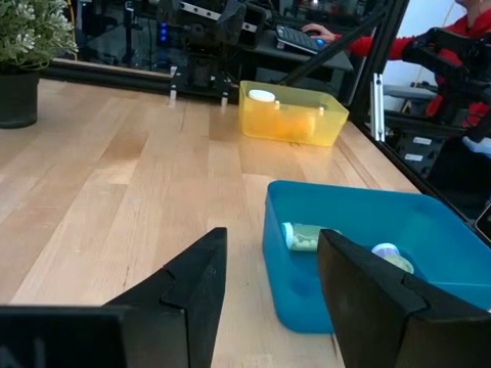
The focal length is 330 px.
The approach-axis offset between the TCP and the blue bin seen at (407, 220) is 23 cm.
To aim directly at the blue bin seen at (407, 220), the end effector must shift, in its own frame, down.
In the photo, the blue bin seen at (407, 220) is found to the right of the gripper.
